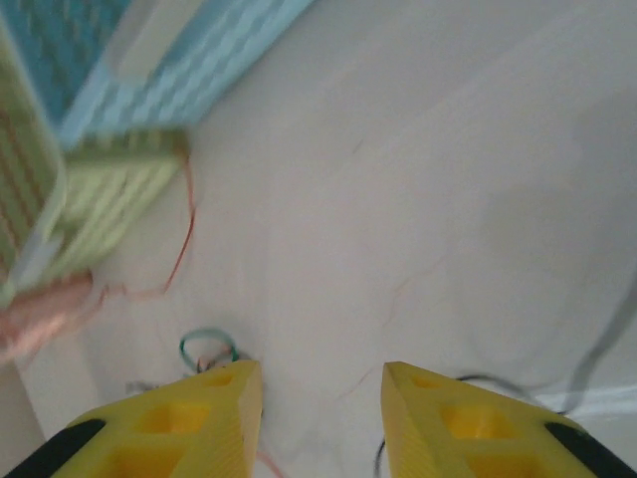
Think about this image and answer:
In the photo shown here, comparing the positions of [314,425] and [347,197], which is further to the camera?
[314,425]

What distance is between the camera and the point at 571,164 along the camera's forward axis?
0.449ft

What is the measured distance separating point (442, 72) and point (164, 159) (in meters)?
0.17

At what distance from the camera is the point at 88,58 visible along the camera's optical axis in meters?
0.21

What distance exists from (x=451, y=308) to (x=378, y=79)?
10.7 cm

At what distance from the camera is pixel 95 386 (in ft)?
1.46

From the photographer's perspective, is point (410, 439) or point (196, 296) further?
point (196, 296)

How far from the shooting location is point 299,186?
211 millimetres

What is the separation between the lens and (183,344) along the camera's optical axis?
1.022ft

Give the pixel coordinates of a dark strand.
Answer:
[584, 366]

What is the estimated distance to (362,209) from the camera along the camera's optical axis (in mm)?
191

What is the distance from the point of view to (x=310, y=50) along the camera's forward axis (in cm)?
18.9

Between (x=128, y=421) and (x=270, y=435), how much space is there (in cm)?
23.3

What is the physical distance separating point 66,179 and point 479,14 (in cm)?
19.8

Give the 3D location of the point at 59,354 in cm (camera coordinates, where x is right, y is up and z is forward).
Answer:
(-32.7, -14.6, 49.2)

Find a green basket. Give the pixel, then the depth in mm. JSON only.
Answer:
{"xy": [100, 203], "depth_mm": 247}

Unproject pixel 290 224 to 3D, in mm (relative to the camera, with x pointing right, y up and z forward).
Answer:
(-15, 8, 220)

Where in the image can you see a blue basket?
(168, 60)

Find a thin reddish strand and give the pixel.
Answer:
[188, 234]

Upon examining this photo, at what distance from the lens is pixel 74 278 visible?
1.217 feet

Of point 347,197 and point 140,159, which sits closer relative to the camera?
point 347,197
